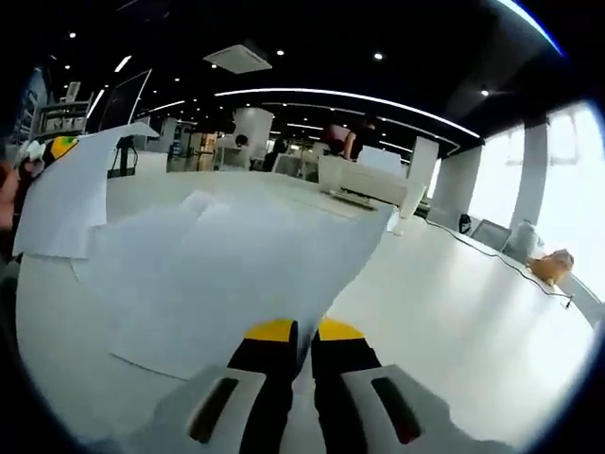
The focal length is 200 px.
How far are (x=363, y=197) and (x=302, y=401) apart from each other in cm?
76.8

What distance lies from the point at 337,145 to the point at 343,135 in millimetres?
327

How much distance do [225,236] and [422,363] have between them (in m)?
0.234

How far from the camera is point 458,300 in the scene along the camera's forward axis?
188mm

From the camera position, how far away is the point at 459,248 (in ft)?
1.585

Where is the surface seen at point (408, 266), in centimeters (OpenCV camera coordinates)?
(15.8, 5.5, 26.5)

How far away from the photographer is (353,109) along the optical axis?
455.7 centimetres

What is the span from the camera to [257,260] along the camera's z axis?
192 millimetres

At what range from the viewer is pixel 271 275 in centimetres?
17.3

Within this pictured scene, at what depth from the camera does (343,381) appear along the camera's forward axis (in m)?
0.052

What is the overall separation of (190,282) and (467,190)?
5102 millimetres

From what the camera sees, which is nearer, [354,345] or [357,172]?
[354,345]

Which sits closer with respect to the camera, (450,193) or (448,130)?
(448,130)

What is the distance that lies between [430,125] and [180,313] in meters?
5.485

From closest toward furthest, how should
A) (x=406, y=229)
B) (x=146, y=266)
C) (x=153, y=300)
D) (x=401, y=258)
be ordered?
(x=153, y=300), (x=146, y=266), (x=401, y=258), (x=406, y=229)

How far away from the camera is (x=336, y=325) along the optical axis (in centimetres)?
9.6

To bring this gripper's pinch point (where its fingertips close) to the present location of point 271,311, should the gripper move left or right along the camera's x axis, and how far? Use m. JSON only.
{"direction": "left", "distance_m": 0.033}

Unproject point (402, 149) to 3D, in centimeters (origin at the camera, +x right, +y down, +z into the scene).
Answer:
(299.5, -241.6, 514.9)

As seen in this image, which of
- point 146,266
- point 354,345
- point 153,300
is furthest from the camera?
point 146,266

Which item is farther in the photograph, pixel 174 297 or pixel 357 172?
pixel 357 172

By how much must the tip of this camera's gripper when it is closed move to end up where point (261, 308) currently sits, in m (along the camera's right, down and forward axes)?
(-0.040, 0.000, 0.001)

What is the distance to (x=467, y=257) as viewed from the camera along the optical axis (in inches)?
15.86

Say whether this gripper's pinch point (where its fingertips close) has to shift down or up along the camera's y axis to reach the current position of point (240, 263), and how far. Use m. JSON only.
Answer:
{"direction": "up", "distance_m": 0.024}

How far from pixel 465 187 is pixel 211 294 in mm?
5233

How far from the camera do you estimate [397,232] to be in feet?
1.464

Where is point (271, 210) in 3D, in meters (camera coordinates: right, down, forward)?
(-0.060, -0.037, 0.378)

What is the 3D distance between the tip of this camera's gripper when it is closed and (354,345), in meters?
0.053
